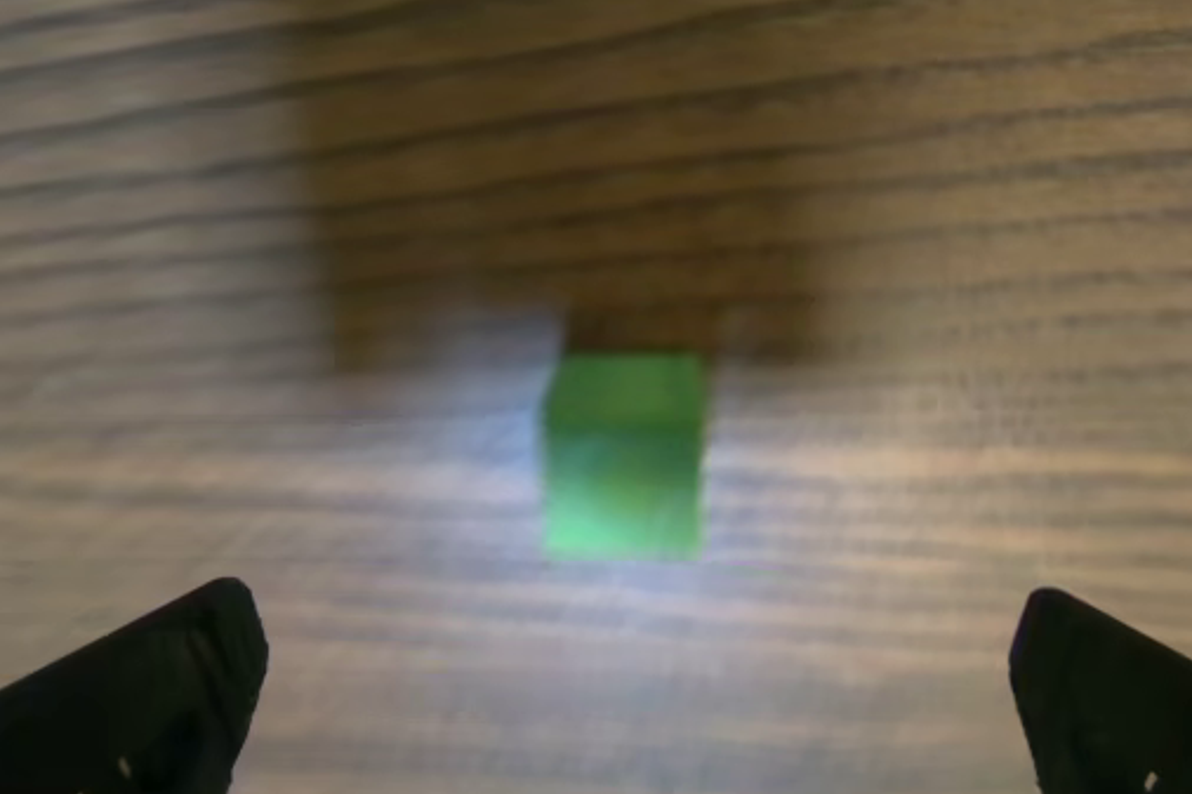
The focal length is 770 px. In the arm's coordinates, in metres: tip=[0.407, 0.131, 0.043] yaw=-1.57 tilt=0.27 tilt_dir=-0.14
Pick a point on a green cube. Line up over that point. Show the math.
Green cube: at (625, 455)
Where the gripper would land: (645, 511)
Offset right in the picture ≈ -0.003 m
Offset up in the picture ≈ 0.009 m
Picture right, in the arm's axes = (cos(yaw), sin(yaw)) = (cos(-1.57), sin(-1.57)) = (0.001, -1.000)
Picture up, in the arm's axes = (-sin(yaw), cos(yaw)) = (1.000, 0.001)
Move = offset right × picture right + offset up × picture up = -0.003 × (0.001, -1.000) + 0.009 × (1.000, 0.001) = (0.009, 0.003) m
Goal = tip + move = (0.407, 0.131) + (0.009, 0.003) = (0.416, 0.134) m
Length of the move = √(0.009² + 0.003²) = 0.009 m
Lined up before the move (within 0.02 m)? 0.009 < 0.02, so yes
